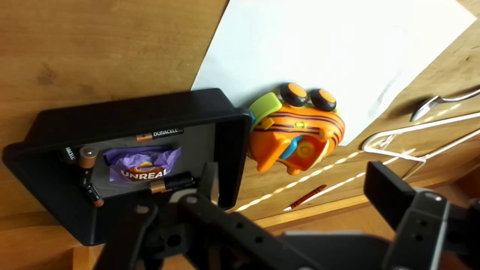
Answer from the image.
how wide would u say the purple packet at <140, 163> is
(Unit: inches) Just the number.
1.3
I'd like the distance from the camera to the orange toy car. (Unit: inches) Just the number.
10.3
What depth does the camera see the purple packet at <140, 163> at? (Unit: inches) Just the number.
10.5
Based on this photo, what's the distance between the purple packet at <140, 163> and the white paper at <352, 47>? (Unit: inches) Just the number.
9.3
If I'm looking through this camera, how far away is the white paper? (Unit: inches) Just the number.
10.6
